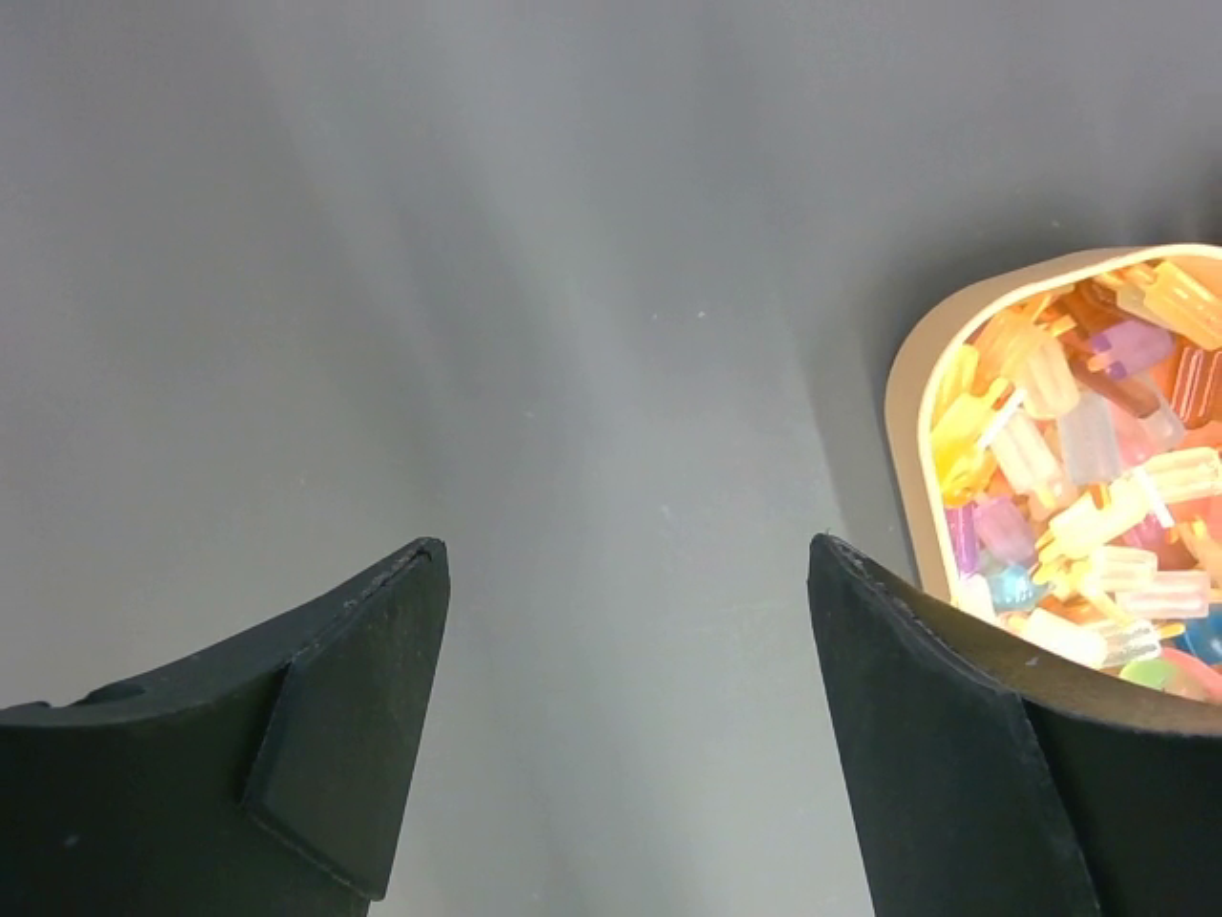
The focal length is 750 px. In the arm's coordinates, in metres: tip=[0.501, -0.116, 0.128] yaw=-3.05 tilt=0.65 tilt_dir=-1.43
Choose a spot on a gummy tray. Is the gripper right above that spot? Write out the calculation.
Gummy tray: pixel (1165, 287)
Where the gripper would land: (640, 449)
Gap right in the image ≈ 0.146 m
Gap up in the image ≈ 0.053 m
Image right, in the arm's axes = (cos(yaw), sin(yaw)) = (cos(-3.05), sin(-3.05)) = (-0.996, -0.091)
Image up, in the arm's axes = (-sin(yaw), cos(yaw)) = (0.091, -0.996)
Move = gap right · image right + gap up · image up = 0.146 · (-0.996, -0.091) + 0.053 · (0.091, -0.996) = (-0.141, -0.066) m
Target = tip + move = (0.501, -0.116) + (-0.141, -0.066) = (0.360, -0.182) m
Distance to move = √((-0.141)² + (-0.066)²) = 0.156 m
Lined up (within 0.02 m)? 0.156 ≥ 0.02, so no
